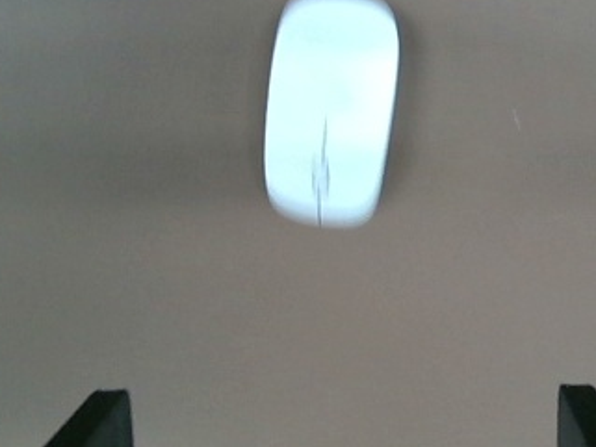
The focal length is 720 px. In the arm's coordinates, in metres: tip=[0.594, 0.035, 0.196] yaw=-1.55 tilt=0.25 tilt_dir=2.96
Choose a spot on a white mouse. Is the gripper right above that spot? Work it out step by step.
White mouse: at (336, 51)
Where the gripper would land: (391, 127)
Gap right in the image ≈ -0.025 m
Gap up in the image ≈ 0.037 m
Image right, in the arm's axes = (cos(yaw), sin(yaw)) = (cos(-1.55), sin(-1.55)) = (0.021, -1.000)
Image up, in the arm's axes = (-sin(yaw), cos(yaw)) = (1.000, 0.021)
Move = gap right * image right + gap up * image up = -0.025 * (0.021, -1.000) + 0.037 * (1.000, 0.021) = (0.036, 0.026) m
New position = tip + move = (0.594, 0.035) + (0.036, 0.026) = (0.630, 0.061) m
Length of the move = sqrt(0.036^2 + 0.026^2) = 0.044 m
Lined up (within 0.02 m)? 0.044 >= 0.02, so no
